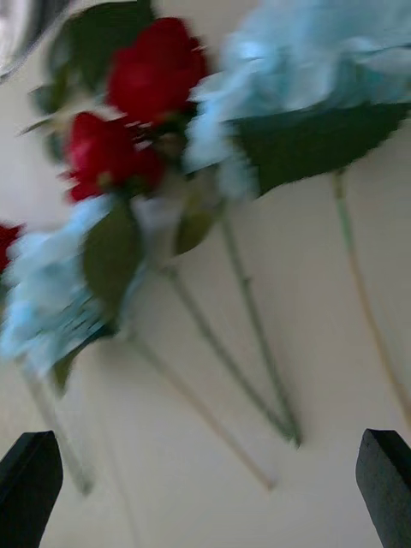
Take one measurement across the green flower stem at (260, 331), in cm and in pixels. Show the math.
True size: about 20.1 cm
Endpoints: (221, 212), (298, 445)
Size in the image = sqrt((298 - 221)^2 + (445 - 212)^2) = 245 px
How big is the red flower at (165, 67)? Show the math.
True size: about 8.0 cm
Endpoints: (117, 107), (198, 40)
Size in the image = sqrt((198 - 117)^2 + (107 - 40)^2) = 105 px
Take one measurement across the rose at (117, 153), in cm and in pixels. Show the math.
True size: about 7.1 cm
Endpoints: (69, 157), (155, 151)
Size in the image = sqrt((155 - 69)^2 + (157 - 151)^2) = 86 px
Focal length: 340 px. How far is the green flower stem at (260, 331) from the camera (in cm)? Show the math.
Distance = focal length * true size / size in the image = 340 * 20.1 / 245 = 27.9 cm
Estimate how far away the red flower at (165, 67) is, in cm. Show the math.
Distance = focal length * true size / size in the image = 340 * 8.0 / 105 = 25.9 cm
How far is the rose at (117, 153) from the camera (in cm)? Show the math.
Distance = focal length * true size / size in the image = 340 * 7.1 / 86 = 28.1 cm
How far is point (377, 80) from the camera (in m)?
0.198
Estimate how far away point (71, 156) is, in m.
0.276
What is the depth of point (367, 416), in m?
0.242
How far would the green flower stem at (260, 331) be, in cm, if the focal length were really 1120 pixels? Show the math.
Distance = focal length * true size / size in the image = 1120 * 20.1 / 245 = 91.9 cm
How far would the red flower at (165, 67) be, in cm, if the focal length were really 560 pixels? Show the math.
Distance = focal length * true size / size in the image = 560 * 8.0 / 105 = 42.7 cm
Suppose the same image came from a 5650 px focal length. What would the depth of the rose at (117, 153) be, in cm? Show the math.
Distance = focal length * true size / size in the image = 5650 * 7.1 / 86 = 466.5 cm
